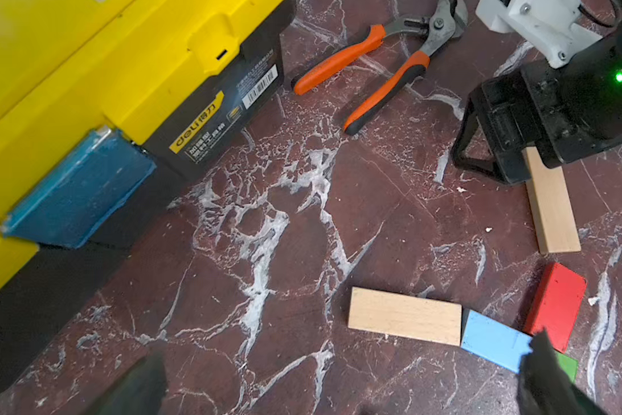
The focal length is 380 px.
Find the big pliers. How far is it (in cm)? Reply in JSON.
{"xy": [440, 28], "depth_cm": 39.2}
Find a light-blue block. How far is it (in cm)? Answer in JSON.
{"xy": [494, 341], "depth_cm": 30.3}
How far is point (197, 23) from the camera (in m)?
0.216
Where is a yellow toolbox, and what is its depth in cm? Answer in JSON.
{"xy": [38, 59], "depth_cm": 18.2}
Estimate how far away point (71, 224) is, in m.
0.210
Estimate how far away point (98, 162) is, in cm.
19.9
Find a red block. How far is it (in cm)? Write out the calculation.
Position in the image: (562, 289)
Edges: (535, 298), (577, 314)
Size in the image = sqrt((577 - 535)^2 + (314 - 298)^2) = 45 px
Physical size: about 3.5 cm
Depth = focal length * physical size / size in the image = 380 * 3.5 / 45 = 29.6 cm
